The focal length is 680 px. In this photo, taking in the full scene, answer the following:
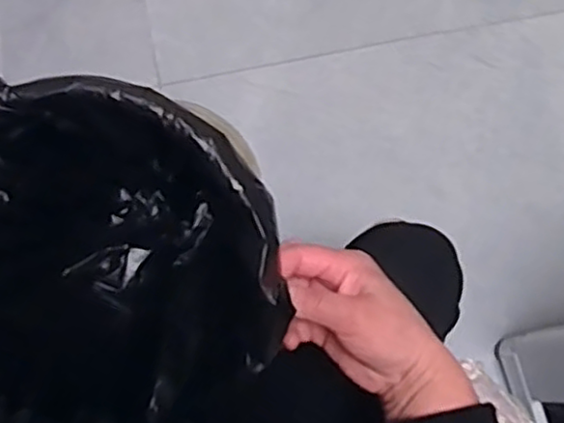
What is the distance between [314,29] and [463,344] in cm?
56.1

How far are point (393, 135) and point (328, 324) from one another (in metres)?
0.746

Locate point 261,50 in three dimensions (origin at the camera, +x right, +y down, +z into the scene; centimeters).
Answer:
(-3.5, -27.3, 113.2)

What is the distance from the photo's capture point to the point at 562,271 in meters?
1.059

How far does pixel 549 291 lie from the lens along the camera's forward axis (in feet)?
3.478

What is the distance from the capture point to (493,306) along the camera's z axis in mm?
1056

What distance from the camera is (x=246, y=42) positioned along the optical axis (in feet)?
3.730

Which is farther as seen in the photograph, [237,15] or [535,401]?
[237,15]

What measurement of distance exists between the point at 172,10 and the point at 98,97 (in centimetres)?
79.6

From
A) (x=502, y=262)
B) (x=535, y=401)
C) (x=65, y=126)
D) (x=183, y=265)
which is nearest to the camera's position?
(x=65, y=126)

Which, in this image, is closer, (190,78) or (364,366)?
(364,366)

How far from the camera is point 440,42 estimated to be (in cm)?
118.4

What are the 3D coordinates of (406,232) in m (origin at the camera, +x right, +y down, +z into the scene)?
(0.115, 0.019, 0.647)

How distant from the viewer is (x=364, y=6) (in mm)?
1163

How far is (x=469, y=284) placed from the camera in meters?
1.065

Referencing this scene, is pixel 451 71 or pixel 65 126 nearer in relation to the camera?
pixel 65 126

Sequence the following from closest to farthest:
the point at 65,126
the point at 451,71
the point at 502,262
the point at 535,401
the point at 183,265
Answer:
the point at 65,126 → the point at 183,265 → the point at 535,401 → the point at 502,262 → the point at 451,71

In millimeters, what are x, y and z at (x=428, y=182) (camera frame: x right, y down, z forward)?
(236, -49, 1115)

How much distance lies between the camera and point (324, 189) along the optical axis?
1097mm

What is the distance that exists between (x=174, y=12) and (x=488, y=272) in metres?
0.667

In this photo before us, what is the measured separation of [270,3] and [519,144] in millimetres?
481

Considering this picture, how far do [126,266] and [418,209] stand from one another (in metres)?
0.615

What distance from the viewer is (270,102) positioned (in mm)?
1102
